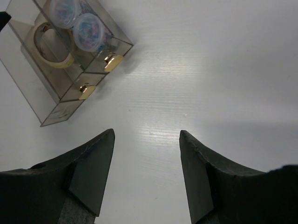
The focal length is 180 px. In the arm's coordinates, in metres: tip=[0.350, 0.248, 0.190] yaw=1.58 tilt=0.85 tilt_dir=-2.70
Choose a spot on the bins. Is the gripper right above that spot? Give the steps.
Bins: pixel (56, 116)
Spot straight below the gripper: (195, 110)
Error right in the image ~ -0.267 m
Error up in the image ~ -0.020 m
Image right, in the arm's axes = (cos(yaw), sin(yaw)) = (cos(1.58), sin(1.58)) = (-0.009, 1.000)
Image up, in the arm's axes = (-sin(yaw), cos(yaw)) = (-1.000, -0.009)
Move = error right * image right + error up * image up = -0.267 * (-0.009, 1.000) + (-0.020) * (-1.000, -0.009) = (0.022, -0.267) m
Goal = tip + move = (0.350, 0.248) + (0.022, -0.267) = (0.372, -0.019) m
Length of the move = sqrt(0.022**2 + (-0.267)**2) = 0.268 m
Lined up (within 0.02 m)? 0.268 >= 0.02, so no
